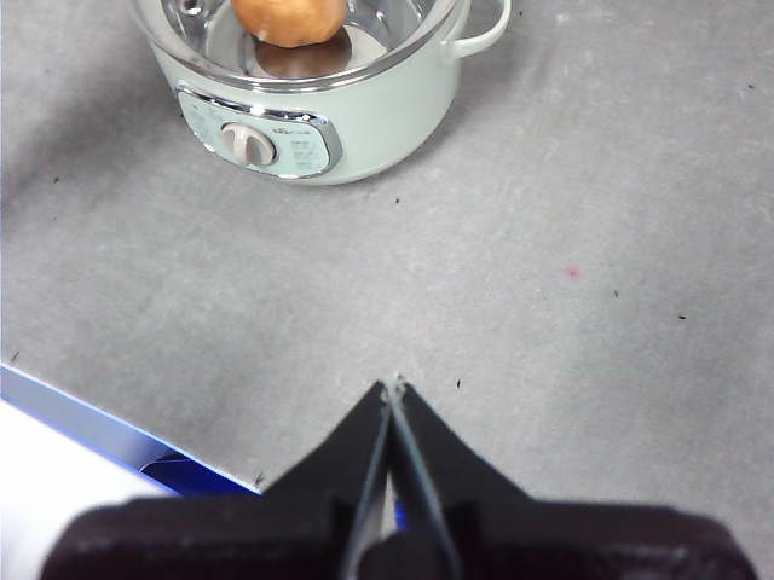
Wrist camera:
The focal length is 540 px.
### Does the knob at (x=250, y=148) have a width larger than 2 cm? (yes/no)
yes

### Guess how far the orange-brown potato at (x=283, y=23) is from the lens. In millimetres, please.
415 mm

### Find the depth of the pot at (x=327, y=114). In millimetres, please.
371 mm

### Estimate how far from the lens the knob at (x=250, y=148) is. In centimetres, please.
39.0 cm

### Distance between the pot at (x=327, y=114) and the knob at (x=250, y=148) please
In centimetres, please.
6.3 cm

